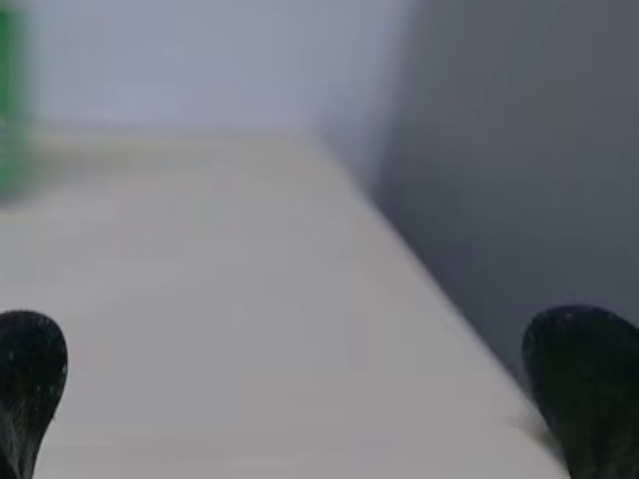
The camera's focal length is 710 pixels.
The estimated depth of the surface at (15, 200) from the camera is 46.8 centimeters.
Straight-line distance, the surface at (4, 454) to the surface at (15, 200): 43.4 centimeters.
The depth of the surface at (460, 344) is 41.8 centimeters.
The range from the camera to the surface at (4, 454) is 7.4 centimeters.
